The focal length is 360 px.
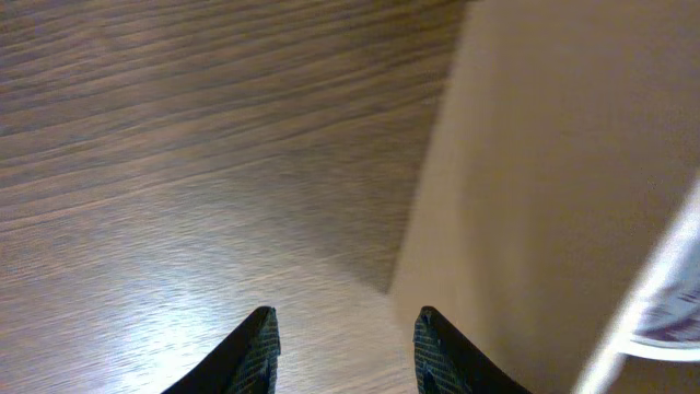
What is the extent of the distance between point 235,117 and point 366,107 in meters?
0.05

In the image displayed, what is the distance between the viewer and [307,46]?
132 mm

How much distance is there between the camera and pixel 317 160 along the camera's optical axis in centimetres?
14.8

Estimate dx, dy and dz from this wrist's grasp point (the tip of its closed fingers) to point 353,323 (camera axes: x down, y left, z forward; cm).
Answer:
(3.1, -0.2, 8.7)

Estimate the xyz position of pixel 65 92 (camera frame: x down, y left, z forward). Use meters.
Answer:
(-0.039, 0.105, 0.129)

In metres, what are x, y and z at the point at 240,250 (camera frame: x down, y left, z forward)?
(0.024, 0.050, 0.160)

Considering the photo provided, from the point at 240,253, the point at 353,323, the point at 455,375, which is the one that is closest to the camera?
the point at 455,375

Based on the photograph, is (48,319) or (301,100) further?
(48,319)

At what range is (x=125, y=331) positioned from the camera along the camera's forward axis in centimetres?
16.9

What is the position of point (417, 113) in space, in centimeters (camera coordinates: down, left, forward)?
(-3.5, -2.7, 14.5)

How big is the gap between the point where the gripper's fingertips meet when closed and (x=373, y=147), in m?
0.08

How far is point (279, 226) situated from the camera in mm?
158

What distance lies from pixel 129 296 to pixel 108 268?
0.053ft

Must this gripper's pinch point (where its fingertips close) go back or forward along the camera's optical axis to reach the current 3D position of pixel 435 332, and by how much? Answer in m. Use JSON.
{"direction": "back", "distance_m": 0.019}

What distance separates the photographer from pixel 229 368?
6.2 centimetres

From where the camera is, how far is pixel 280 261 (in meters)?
0.16

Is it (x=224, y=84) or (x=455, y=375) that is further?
(x=224, y=84)

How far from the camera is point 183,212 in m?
0.15

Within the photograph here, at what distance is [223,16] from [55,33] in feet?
0.19

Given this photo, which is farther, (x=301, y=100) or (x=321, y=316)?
(x=321, y=316)

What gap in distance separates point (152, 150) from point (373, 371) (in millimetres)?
157

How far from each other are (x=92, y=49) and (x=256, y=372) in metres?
0.12

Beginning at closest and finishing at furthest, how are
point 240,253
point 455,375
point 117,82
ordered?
point 455,375, point 117,82, point 240,253

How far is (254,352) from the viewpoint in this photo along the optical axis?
0.237ft

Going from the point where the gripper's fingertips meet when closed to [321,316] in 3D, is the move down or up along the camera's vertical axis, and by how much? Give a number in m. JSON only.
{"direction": "down", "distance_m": 0.026}

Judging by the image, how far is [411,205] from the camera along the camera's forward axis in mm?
161
